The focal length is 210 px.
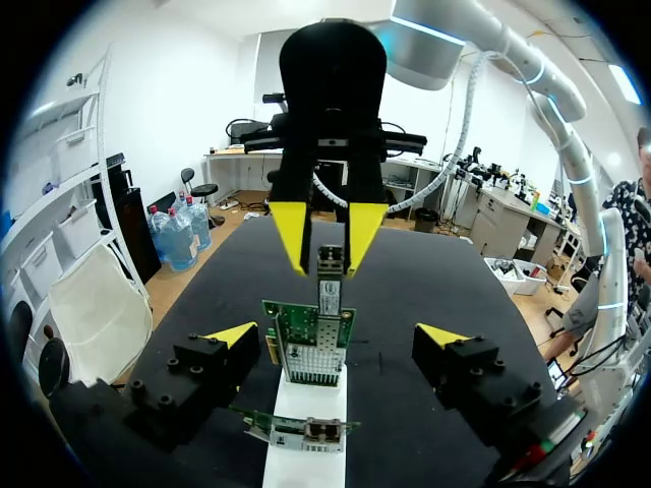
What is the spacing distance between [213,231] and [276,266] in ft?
6.457

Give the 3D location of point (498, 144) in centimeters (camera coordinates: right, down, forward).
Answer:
(232.7, -147.5, 210.8)

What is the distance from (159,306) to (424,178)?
10.018 ft

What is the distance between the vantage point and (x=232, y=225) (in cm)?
212.0

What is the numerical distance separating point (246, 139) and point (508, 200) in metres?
2.171

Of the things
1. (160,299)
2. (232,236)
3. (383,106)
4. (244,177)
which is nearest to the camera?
(232,236)

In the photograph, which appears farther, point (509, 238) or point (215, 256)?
point (509, 238)

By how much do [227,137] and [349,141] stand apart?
10.421ft

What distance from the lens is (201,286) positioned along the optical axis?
0.335 m

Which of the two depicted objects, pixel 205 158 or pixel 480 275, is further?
pixel 205 158

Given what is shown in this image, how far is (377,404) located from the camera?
7.94 inches

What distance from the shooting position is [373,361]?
0.255 meters

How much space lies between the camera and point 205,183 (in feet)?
7.584

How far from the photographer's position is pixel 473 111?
2009 millimetres

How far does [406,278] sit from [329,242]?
0.196 m

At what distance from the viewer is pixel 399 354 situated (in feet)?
0.871

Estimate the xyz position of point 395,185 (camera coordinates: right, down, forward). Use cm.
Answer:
(71.5, -75.3, 241.4)

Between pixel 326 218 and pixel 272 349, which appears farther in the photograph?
pixel 326 218

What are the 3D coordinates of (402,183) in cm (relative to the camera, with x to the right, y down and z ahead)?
(82.5, -80.2, 246.6)

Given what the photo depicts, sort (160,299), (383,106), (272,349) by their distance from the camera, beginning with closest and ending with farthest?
(272,349) < (160,299) < (383,106)

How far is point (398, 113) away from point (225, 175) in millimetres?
2547

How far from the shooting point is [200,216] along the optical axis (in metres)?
1.539

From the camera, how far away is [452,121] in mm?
2224
